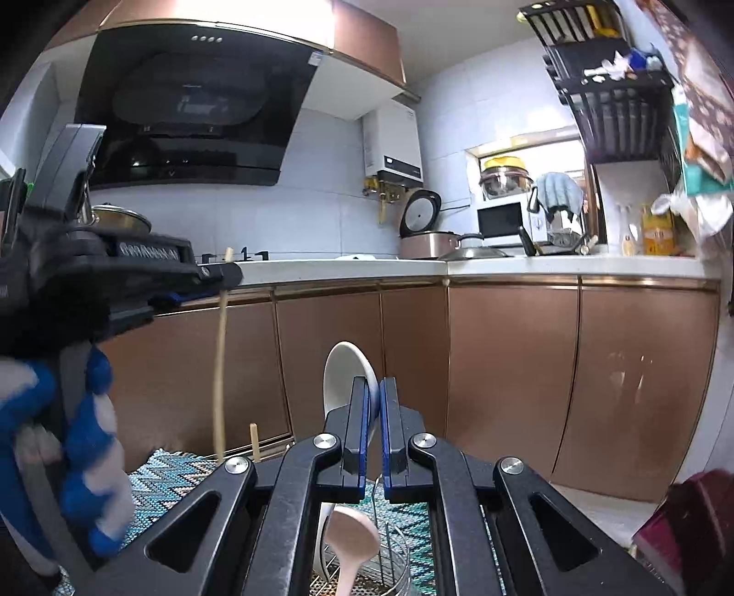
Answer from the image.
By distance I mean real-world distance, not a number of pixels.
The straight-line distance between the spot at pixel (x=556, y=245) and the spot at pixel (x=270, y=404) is 122.6 cm.
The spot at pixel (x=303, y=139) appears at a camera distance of 113.7 cm.
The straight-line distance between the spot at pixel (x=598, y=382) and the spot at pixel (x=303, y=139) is 149.6 cm.
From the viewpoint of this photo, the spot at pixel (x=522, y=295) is 73.8 cm away.
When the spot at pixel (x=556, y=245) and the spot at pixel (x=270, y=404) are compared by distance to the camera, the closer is the spot at pixel (x=270, y=404).
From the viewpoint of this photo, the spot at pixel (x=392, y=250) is 152.8 cm away.
